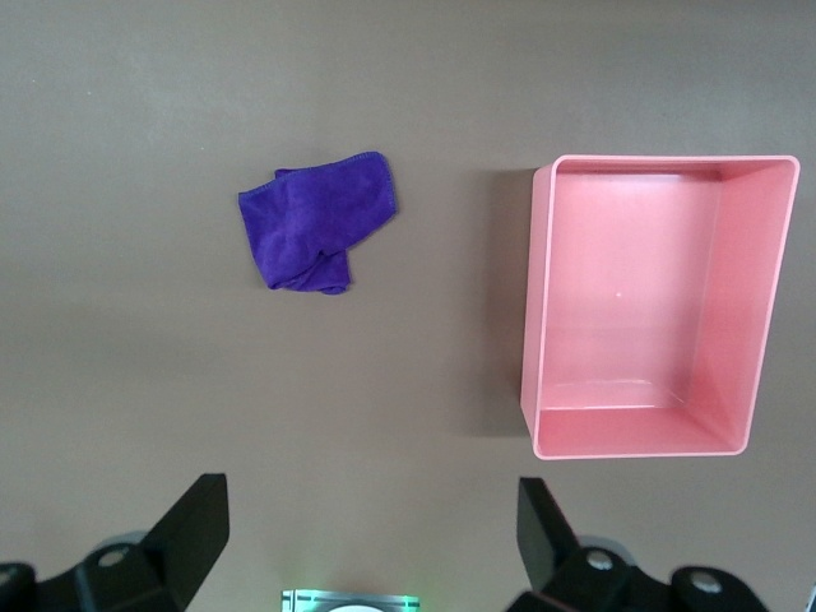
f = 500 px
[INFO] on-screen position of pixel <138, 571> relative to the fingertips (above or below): below
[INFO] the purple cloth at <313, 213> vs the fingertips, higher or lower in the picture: higher
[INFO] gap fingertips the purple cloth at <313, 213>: 43 cm
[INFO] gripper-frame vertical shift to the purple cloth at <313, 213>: 12 cm up
